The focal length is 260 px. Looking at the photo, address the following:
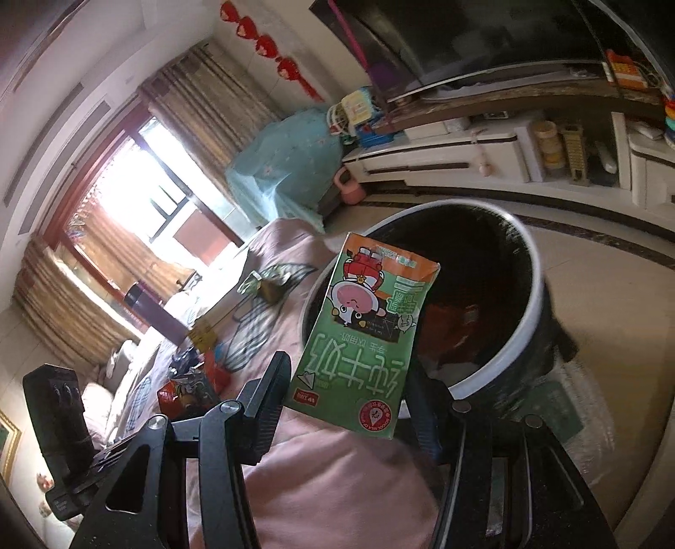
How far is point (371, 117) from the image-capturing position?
1152 millimetres

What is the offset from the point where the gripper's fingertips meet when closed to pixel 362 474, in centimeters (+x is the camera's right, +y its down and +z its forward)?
(1.2, 8.4, 1.2)

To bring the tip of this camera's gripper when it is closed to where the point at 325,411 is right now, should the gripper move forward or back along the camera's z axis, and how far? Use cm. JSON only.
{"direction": "back", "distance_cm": 3.3}

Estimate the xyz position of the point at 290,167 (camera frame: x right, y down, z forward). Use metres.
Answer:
(-0.335, -0.799, 1.532)

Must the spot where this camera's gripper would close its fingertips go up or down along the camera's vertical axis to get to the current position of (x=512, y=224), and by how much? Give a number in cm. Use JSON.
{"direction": "up", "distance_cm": 8.6}

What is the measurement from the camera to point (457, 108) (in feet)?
2.23

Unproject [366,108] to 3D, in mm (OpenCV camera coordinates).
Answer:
(126, -972, 1133)

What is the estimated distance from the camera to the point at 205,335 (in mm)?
394

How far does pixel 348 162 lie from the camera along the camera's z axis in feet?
4.87

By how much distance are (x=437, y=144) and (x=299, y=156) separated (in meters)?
0.96

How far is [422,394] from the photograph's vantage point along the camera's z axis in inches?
3.24

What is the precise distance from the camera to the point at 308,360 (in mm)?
104

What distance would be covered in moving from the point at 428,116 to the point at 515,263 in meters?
0.93

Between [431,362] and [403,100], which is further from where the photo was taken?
[403,100]

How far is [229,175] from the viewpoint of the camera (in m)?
1.95

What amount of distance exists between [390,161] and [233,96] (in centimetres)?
185.9

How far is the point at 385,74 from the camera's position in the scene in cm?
92.8

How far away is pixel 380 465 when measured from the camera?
14.5 cm

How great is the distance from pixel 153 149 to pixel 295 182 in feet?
5.59

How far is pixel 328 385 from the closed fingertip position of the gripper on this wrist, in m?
0.03

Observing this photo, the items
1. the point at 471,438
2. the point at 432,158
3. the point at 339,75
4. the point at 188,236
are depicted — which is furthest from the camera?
the point at 188,236

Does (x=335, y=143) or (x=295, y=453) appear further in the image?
(x=335, y=143)

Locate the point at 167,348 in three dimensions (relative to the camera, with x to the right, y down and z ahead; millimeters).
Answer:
(-511, 167, 623)

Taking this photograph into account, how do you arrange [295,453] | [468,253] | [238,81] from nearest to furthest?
[295,453]
[468,253]
[238,81]

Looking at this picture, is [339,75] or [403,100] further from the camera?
[339,75]

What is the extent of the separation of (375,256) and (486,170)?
3.095 ft

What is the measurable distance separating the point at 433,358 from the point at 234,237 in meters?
2.59
